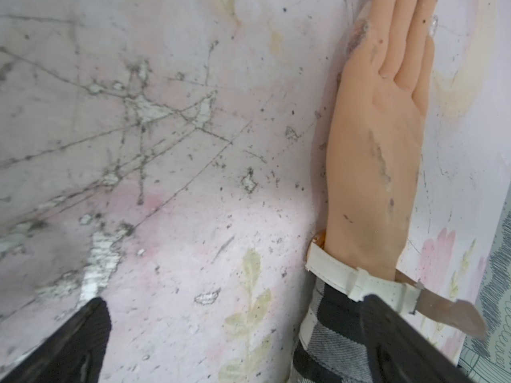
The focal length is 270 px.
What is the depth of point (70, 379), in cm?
8.0
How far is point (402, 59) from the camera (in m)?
0.17
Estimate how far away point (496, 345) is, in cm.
50.5
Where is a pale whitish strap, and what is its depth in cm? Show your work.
Position in the image: (348, 280)
Edge pixels: (352, 299), (365, 271)
Span in the image = √((365 - 352)² + (299 - 271)²) = 31 px
Physical span ≈ 1.6 cm
Depth = focal length · physical span / span in the image = 270 · 1.6 / 31 = 13.9 cm
